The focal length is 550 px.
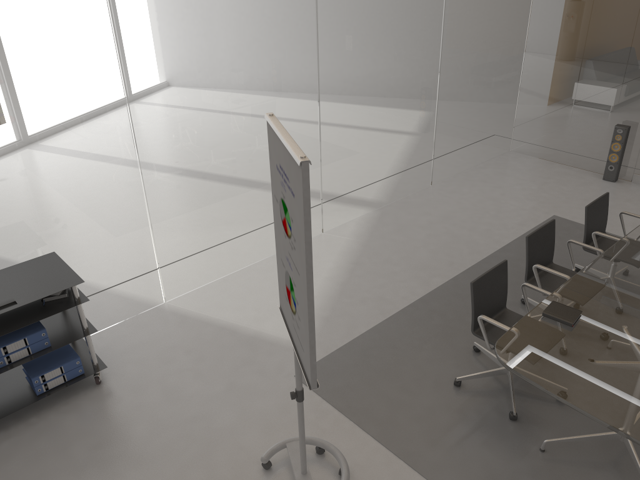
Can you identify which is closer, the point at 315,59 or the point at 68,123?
the point at 68,123

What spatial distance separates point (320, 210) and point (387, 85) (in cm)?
151

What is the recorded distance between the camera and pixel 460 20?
6353mm

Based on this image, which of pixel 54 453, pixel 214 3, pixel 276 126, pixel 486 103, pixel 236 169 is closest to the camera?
pixel 276 126

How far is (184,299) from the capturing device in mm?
4936

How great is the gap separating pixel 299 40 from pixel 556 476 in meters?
3.89

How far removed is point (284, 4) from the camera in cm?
468

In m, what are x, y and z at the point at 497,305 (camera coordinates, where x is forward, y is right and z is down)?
(3.87, 1.24, 0.46)

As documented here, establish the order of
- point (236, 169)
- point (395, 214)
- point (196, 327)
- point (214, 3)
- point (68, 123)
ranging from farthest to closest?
point (395, 214), point (236, 169), point (196, 327), point (214, 3), point (68, 123)

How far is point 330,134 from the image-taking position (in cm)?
556

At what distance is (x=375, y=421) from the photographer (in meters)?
3.61

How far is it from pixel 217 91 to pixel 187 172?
71 centimetres

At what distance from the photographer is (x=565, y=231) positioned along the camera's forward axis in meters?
5.87

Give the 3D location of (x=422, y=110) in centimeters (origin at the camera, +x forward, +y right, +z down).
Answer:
(644, 119, -150)

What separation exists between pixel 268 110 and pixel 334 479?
3.12 m

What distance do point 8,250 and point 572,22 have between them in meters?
6.73

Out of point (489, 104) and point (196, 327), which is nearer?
point (196, 327)

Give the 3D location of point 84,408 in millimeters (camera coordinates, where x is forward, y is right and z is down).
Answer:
(3788, -1608, 1151)

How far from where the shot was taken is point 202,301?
4893 mm

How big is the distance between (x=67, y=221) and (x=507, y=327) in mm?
3139

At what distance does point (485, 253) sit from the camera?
5516 millimetres

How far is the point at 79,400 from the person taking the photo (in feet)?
12.6

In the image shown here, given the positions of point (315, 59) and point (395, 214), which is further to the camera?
point (395, 214)
